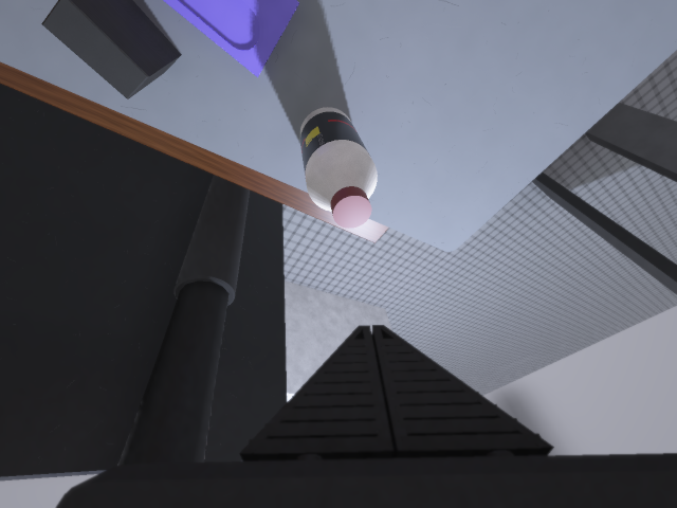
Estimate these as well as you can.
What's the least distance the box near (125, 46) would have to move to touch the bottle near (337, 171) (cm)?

11.9 cm

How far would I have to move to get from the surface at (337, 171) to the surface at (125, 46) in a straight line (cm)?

15.7 cm

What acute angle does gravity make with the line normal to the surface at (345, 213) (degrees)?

0°

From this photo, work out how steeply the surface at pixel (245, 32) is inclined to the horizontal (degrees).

0°

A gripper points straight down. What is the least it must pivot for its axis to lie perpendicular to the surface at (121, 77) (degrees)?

0°

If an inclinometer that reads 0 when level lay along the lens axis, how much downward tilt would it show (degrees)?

45°

